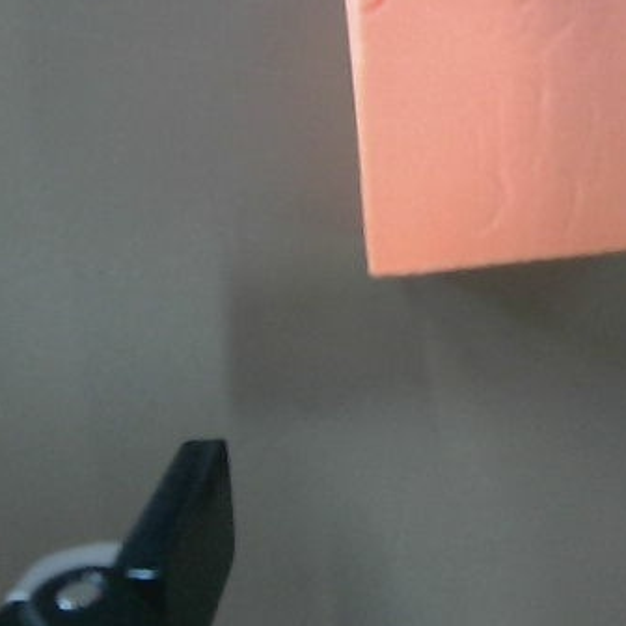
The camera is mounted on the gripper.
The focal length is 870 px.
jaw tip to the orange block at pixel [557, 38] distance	3.0 in
